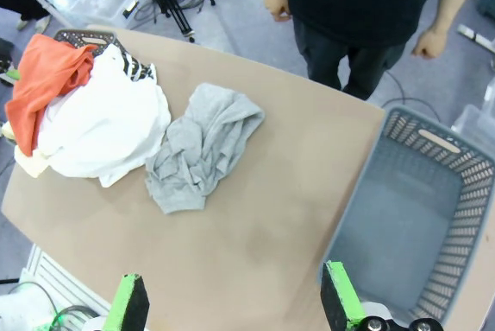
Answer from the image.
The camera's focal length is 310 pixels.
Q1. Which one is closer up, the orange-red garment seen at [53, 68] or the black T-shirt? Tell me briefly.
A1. The orange-red garment is the nearer one.

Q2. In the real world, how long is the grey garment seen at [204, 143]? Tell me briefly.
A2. I'd guess 26.3 cm.

